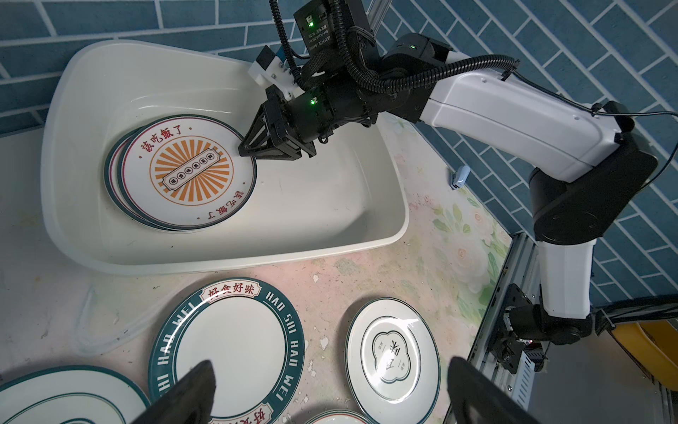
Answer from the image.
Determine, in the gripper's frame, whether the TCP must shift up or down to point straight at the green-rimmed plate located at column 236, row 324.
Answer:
Down.
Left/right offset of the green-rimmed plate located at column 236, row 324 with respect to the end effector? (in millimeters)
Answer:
Left: 124mm.
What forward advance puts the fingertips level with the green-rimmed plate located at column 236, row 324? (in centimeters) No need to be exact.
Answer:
Approximately 18cm.
